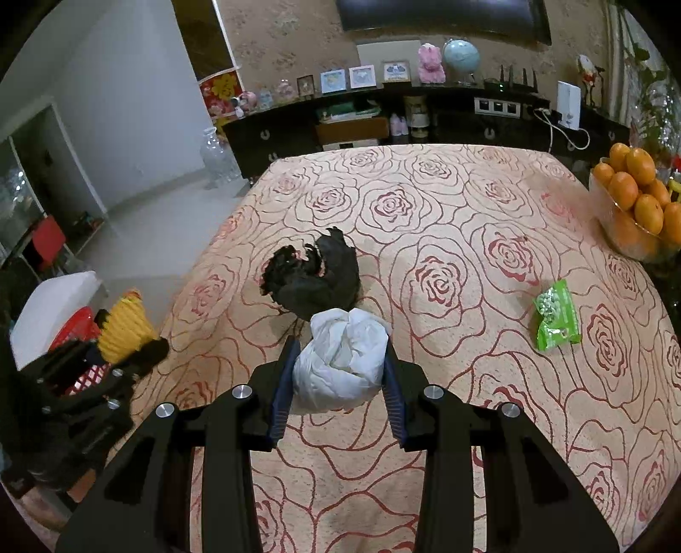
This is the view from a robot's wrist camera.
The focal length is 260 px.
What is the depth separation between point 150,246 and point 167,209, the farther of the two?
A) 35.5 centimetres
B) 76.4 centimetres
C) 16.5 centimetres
A
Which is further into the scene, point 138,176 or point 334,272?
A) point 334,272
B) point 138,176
B
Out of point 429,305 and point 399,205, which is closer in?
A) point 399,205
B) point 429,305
B
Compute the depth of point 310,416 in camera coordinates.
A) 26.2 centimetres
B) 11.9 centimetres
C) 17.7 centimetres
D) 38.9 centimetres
C
